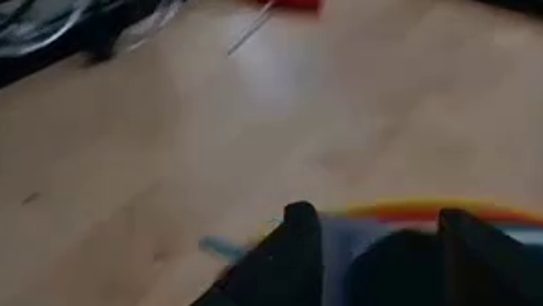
**Question:** Please compare the surface at 473,73 and the surface at 52,104 and say which is nearer to the camera.
(A) the surface at 473,73
(B) the surface at 52,104
**Answer:** B

**Question:** Please compare the surface at 473,2 and the surface at 441,130 and say which is nearer to the camera.
(A) the surface at 473,2
(B) the surface at 441,130
**Answer:** B

**Question:** Please compare the surface at 486,249 and the surface at 532,184 and say which is nearer to the camera.
(A) the surface at 532,184
(B) the surface at 486,249
**Answer:** B

**Question:** how far between the surface at 473,2 and the surface at 441,130
(A) 0.129 m
(B) 0.798 m
(C) 0.434 m
(D) 0.236 m
**Answer:** D

